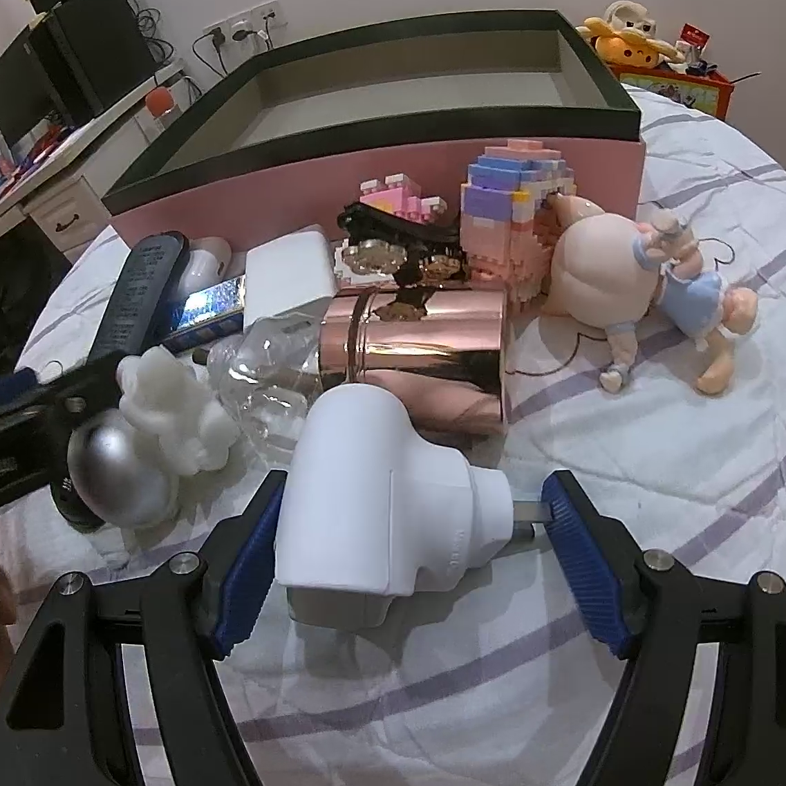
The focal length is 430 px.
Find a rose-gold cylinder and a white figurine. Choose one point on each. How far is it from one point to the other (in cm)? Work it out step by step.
Rose-gold cylinder: pixel (434, 346), depth ≈ 11.1 cm
White figurine: pixel (166, 402), depth ≈ 11.8 cm
Gap in the image plane ≈ 8.5 cm
Depth gap = 11.8 - 11.1 = 0.7 cm
Straight-line distance = sqrt(gap in the image plane^2 + depth gap^2) = sqrt(8.5^2 + 0.7^2) = 8.5 cm
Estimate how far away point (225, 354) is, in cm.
15.0
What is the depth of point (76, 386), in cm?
11.4
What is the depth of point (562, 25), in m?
0.232
